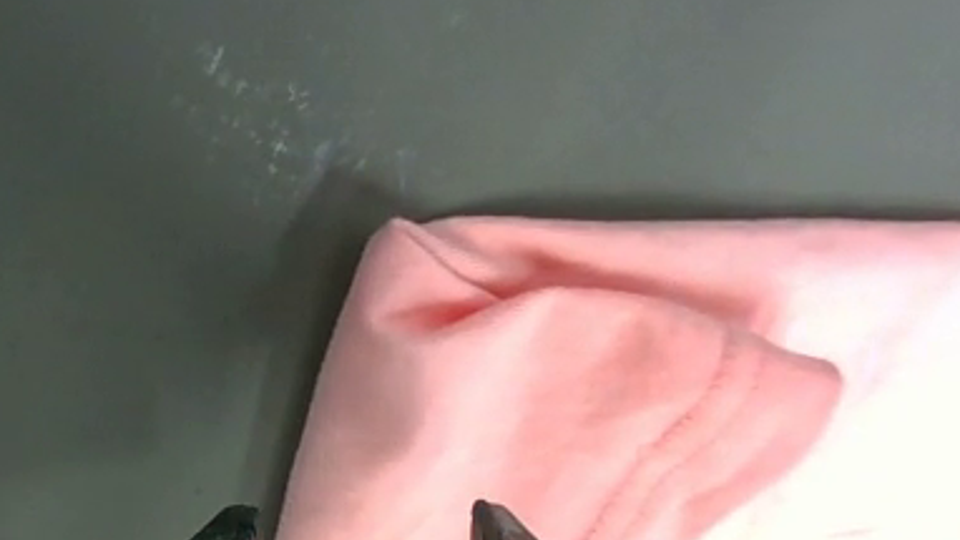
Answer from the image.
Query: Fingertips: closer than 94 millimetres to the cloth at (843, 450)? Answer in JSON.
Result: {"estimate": false}
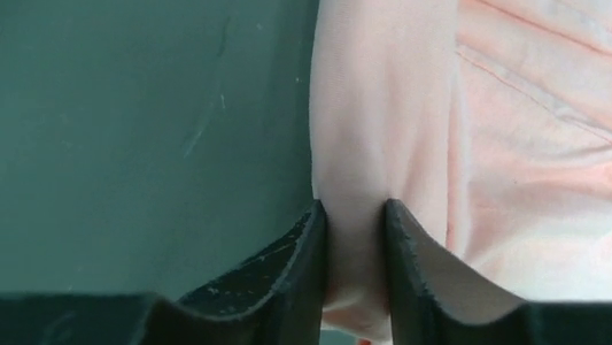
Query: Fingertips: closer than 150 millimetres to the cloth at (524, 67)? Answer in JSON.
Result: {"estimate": true}
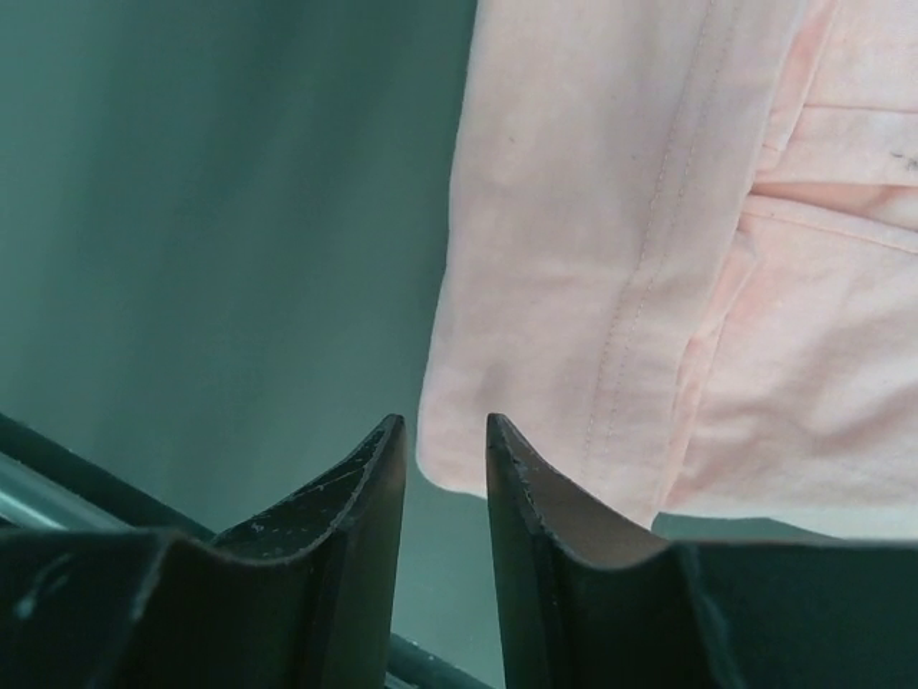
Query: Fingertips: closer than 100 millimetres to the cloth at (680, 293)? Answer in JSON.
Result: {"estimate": true}
